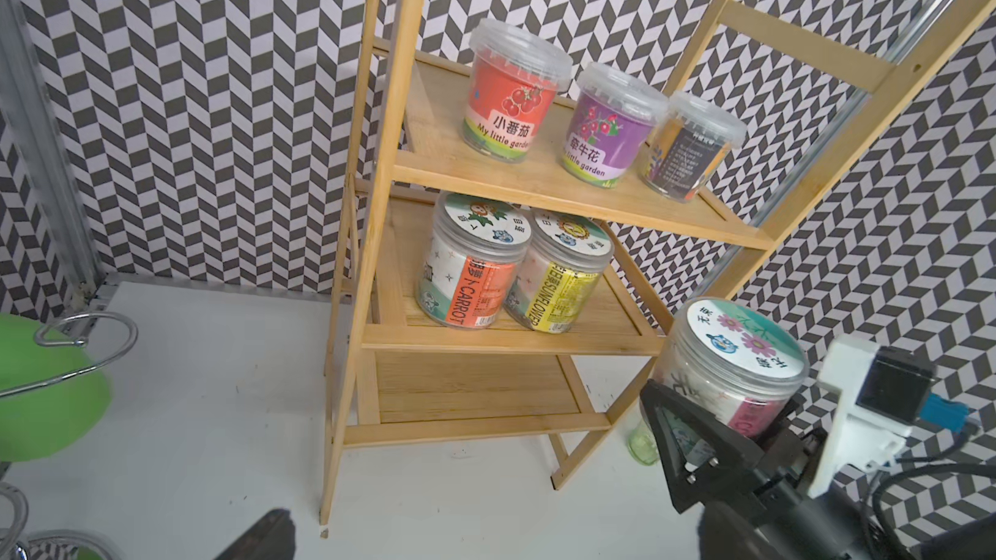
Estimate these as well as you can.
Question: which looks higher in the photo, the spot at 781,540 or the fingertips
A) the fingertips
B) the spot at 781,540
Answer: A)

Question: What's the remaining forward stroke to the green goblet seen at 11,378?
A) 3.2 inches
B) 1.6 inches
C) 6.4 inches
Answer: C)

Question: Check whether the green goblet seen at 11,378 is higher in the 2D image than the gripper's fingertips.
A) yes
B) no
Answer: A)

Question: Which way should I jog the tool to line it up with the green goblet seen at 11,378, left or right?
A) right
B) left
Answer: B)

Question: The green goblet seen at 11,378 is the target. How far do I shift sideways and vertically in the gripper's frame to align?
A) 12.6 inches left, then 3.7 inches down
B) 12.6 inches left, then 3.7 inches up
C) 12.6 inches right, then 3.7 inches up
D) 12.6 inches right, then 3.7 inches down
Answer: A)

